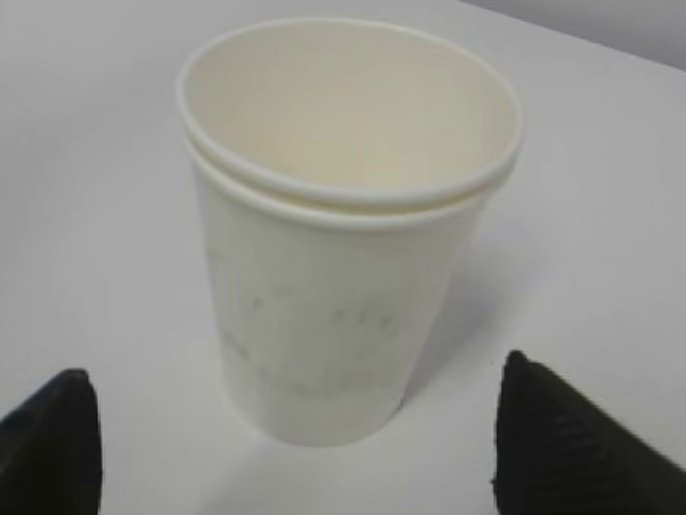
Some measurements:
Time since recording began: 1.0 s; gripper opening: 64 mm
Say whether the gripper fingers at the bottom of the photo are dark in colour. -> Yes, both gripper fingers are dark.
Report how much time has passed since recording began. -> 1.0 s
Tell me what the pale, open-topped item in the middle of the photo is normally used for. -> It is normally used for holding drinks.
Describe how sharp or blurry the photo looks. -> The photo looks soft and slightly blurry, with little fine detail.
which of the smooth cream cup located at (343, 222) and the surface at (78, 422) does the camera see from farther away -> smooth cream cup located at (343, 222)
